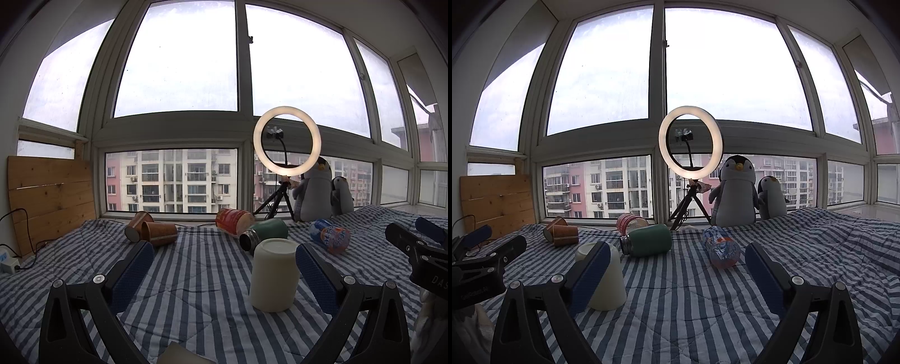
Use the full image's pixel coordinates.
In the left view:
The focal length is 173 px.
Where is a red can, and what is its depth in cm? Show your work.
Pixel: (234, 221)
Opposite edges: (228, 233), (240, 210)
Size in pixels = sqrt((240 - 228)^2 + (233 - 210)^2) = 26 px
Physical size ≈ 7.6 cm
Distance = focal length * physical size / size in pixels = 173 * 7.6 / 26 = 50.6 cm
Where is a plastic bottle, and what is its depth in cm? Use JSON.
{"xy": [330, 236], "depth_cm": 36.2}
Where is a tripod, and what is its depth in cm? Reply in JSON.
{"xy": [279, 195], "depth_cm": 63.9}
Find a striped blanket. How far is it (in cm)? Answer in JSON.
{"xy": [196, 280], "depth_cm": 28.6}
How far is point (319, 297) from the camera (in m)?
0.069
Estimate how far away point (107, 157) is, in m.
0.689
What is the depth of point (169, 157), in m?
0.725
